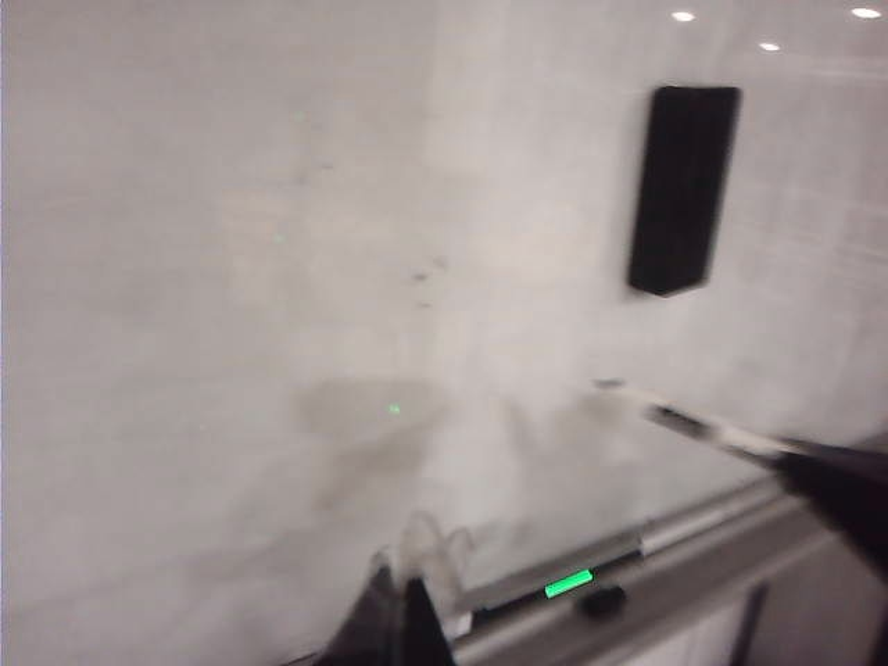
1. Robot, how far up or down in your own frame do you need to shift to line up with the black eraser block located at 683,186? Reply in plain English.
Just 0.085 m up.
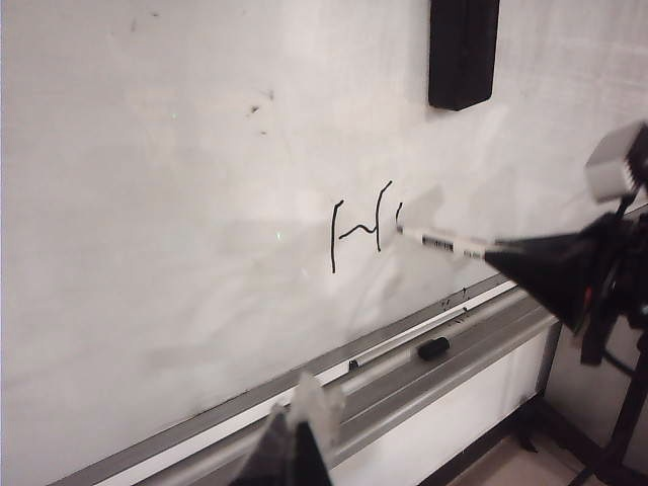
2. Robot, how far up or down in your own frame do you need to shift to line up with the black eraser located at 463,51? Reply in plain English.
Just 0.148 m up.
